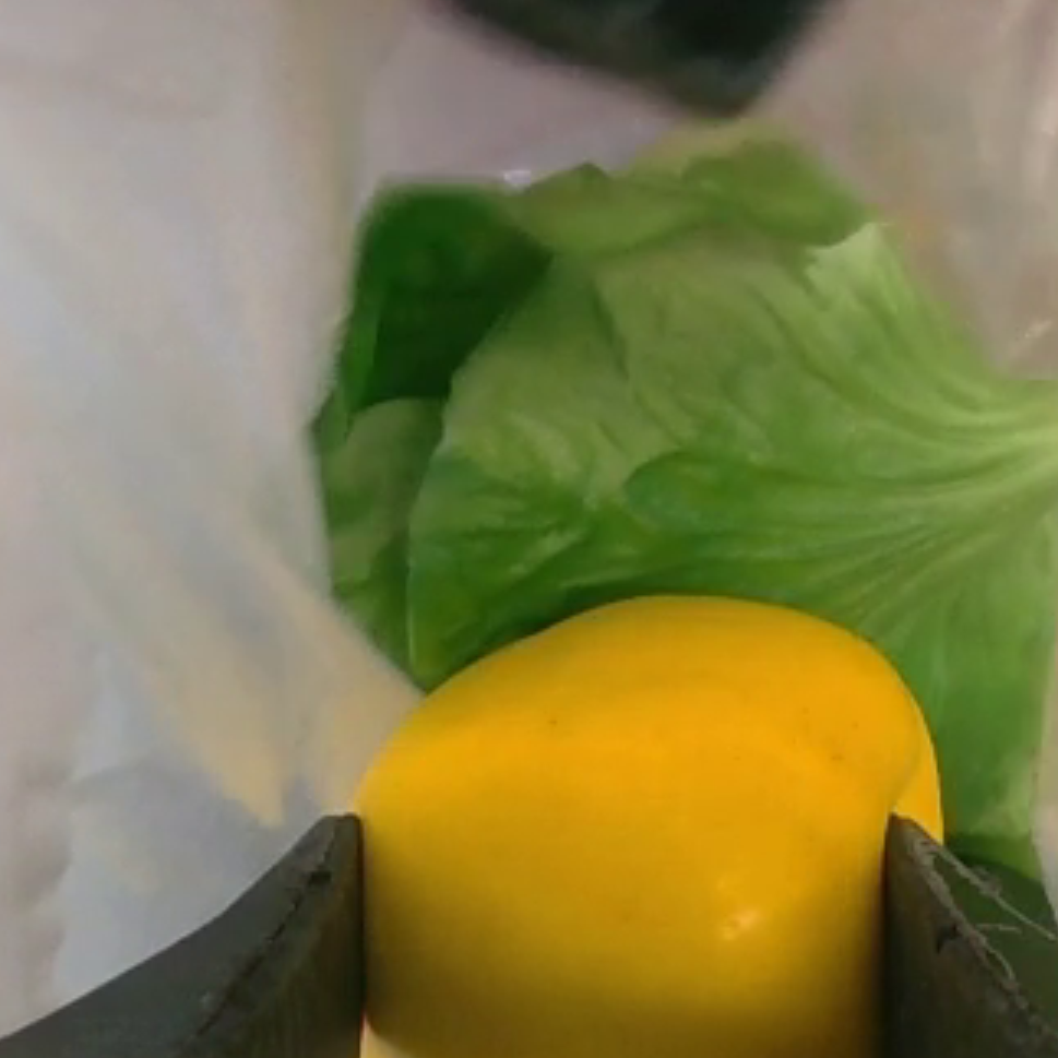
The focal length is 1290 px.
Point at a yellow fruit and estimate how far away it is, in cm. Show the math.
Location: (623, 823)
Edge pixels: (366, 878), (875, 957)
Size in pixels = sqrt((875 - 366)^2 + (957 - 878)^2) = 515 px
Actual size ≈ 5.4 cm
Distance from the camera = focal length * actual size / size in pixels = 1290 * 5.4 / 515 = 13.5 cm
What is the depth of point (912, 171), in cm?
25.5
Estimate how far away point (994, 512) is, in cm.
16.5
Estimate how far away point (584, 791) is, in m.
0.130
